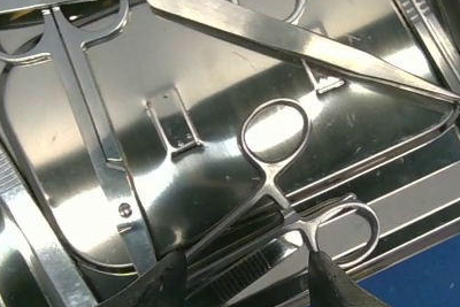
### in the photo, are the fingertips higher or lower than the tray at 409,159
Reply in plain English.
In the photo, the fingertips appear lower than the tray at 409,159.

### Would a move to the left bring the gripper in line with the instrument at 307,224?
no

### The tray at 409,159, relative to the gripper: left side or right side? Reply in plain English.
I'd say right.

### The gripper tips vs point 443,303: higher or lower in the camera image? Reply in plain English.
In the camera image, the gripper tips appear higher than point 443,303.

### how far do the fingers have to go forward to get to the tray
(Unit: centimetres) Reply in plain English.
That'd be 4.3 cm.

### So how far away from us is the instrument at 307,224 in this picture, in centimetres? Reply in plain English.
Its depth is about 17.3 cm.

